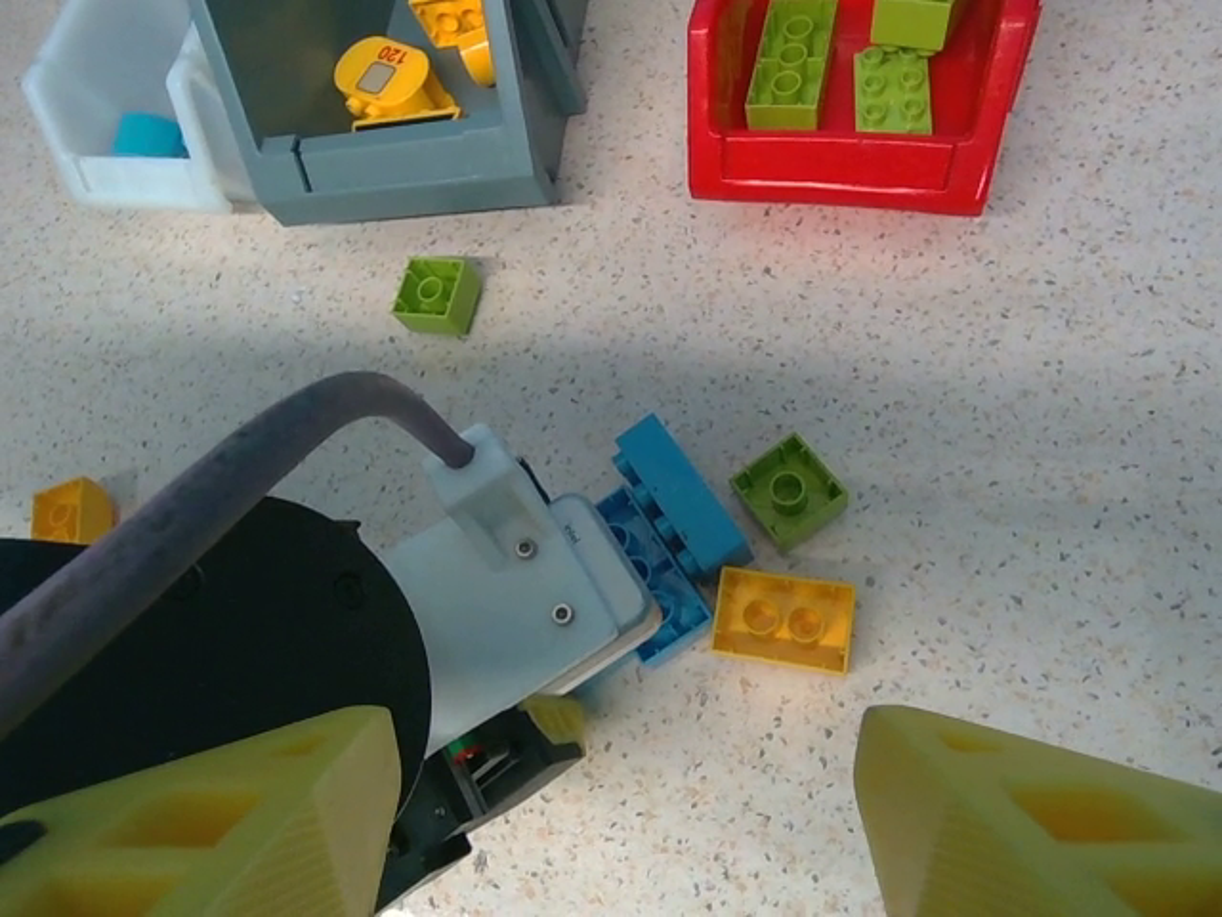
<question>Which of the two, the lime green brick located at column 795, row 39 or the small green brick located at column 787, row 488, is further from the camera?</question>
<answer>lime green brick</answer>
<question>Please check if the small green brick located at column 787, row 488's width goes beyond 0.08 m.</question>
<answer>nope</answer>
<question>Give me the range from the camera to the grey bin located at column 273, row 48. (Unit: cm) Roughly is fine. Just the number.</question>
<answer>37</answer>
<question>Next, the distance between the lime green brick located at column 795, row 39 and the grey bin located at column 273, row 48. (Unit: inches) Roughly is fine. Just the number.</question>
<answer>10</answer>
